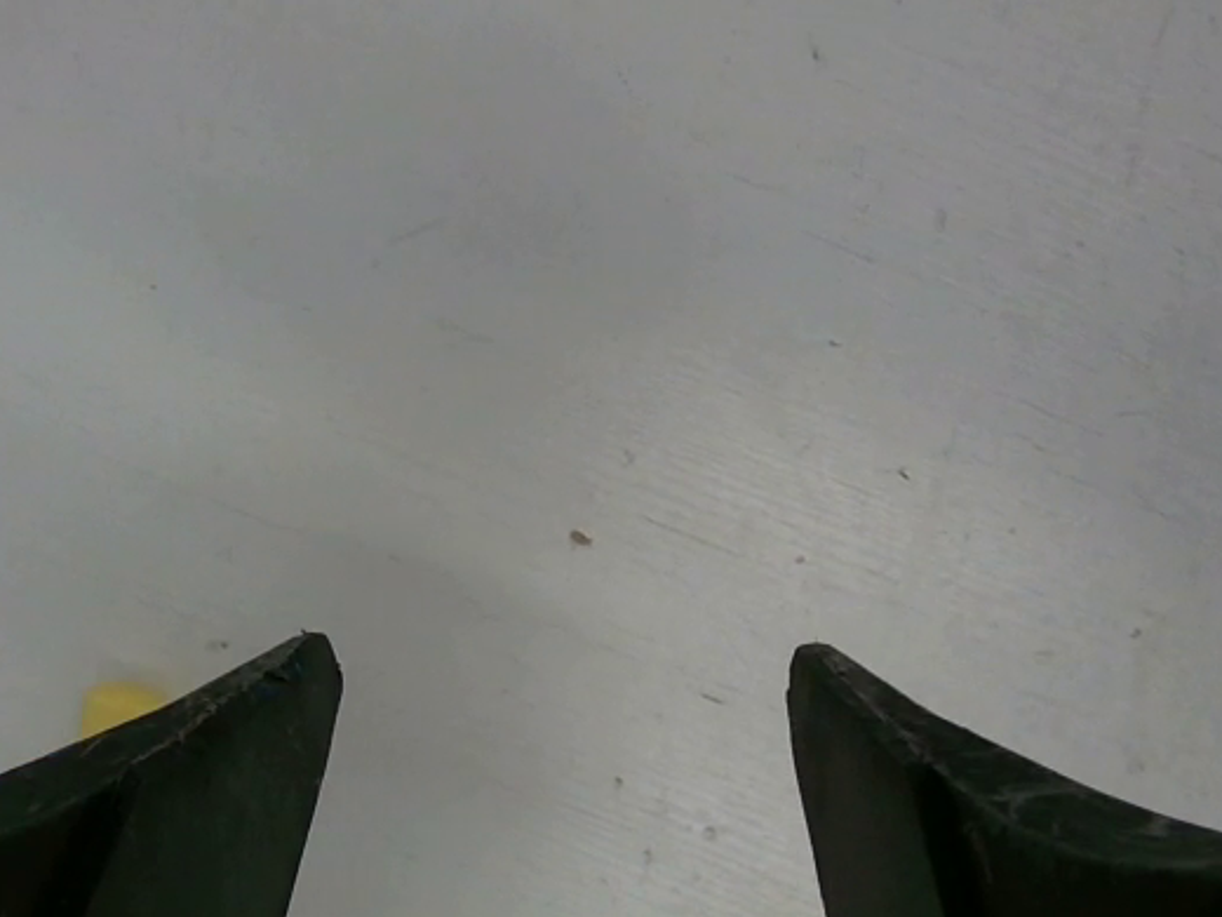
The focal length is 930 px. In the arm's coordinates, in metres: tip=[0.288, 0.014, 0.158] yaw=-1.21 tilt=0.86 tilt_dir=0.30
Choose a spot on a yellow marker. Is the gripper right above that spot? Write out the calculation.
Yellow marker: pixel (109, 704)
Spot straight below the gripper: (545, 601)
Gap right in the image ≈ -0.136 m
Gap up in the image ≈ -0.032 m
Image right, in the arm's axes = (cos(yaw), sin(yaw)) = (cos(-1.21), sin(-1.21)) = (0.353, -0.936)
Image up, in the arm's axes = (-sin(yaw), cos(yaw)) = (0.936, 0.353)
Move = gap right * image right + gap up * image up = -0.136 * (0.353, -0.936) + (-0.032) * (0.936, 0.353) = (-0.078, 0.116) m
Goal = tip + move = (0.288, 0.014) + (-0.078, 0.116) = (0.210, 0.130) m
Length of the move = sqrt((-0.078)^2 + 0.116^2) = 0.140 m
Lined up (within 0.02 m)? 0.140 >= 0.02, so no
